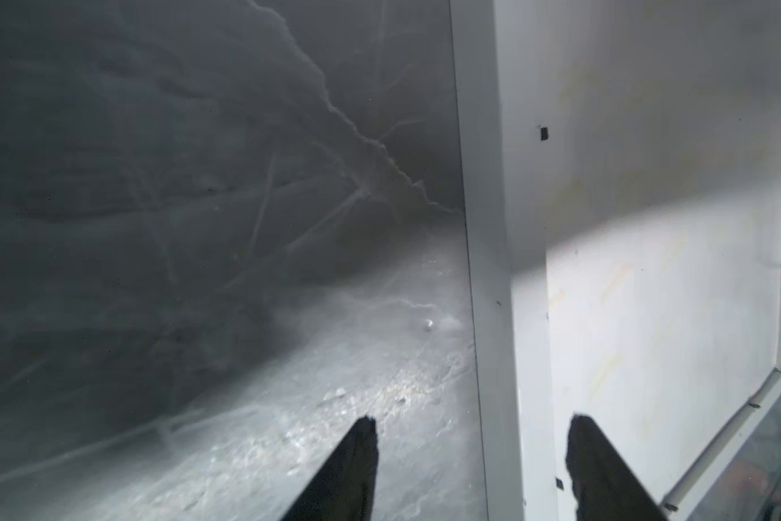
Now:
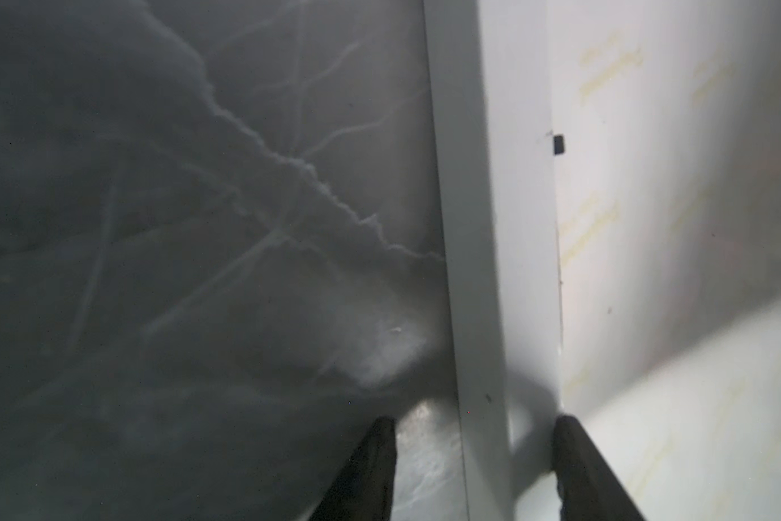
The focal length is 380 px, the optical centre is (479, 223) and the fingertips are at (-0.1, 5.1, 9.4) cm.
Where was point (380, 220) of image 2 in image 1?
[424, 184]
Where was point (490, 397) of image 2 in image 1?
[500, 303]
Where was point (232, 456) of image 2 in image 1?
[334, 337]
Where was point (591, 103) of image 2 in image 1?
[565, 106]
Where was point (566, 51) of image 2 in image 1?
[546, 73]
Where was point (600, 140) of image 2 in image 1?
[570, 132]
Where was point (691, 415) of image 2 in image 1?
[633, 342]
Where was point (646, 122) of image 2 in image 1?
[597, 121]
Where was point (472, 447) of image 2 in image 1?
[482, 349]
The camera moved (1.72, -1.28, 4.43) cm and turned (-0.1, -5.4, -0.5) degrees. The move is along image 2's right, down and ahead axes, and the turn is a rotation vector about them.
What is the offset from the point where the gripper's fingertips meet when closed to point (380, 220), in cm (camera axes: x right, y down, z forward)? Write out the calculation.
In image 1: (424, 184)
Lens distortion: small
Without the rotation = (424, 184) rotated by (0.1, 5.4, 0.5) degrees = (461, 183)
Shift in x = 461 - 380 = 81 px
Pixels from centre = 461 - 479 = -18 px
Depth = (focal length * move right - pixels from centre * move ahead) / shift = (380 * 1.72 - (-18) * 4.43) / 81 = (653.6 - (-79.74)) / 81 = 733.34 / 81 = 9.1 cm
Right of the camera = (x - centre x) * depth / focal length = (380 - 479) * 9.1 / 380 = -2.4 cm
Down from the camera = (y - centre y) * depth / focal length = (220 - 223) * 9.1 / 380 = -0.1 cm
Offset = (right, down, depth) - fingertips = (-2.4, -0.1, 9.1) - (-0.1, 5.1, 9.4) = (-2.3, -5.2, -0.3) cm
Between the fingers? no
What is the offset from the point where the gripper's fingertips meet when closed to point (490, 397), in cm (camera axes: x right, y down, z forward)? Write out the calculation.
In image 1: (500, 303)
Lens distortion: small
Without the rotation = (500, 303) rotated by (0.1, 5.4, 0.5) degrees = (535, 303)
Shift in y = 303 - 397 = -94 px
Pixels from centre = 303 - 223 = 80 px
Depth = (focal length * move down - pixels from centre * move ahead) / shift = (380 * (-1.28) - 80 * 4.43) / (-94) = (-486.4 - 354.4) / (-94) = -840.8 / (-94) = 8.9 cm
Right of the camera: about 0.3 cm
Down from the camera: about 3.8 cm
Offset = (right, down, depth) - fingertips = (0.3, 3.8, 8.9) - (-0.1, 5.1, 9.4) = (0.4, -1.3, -0.5) cm
Between the fingers? maybe
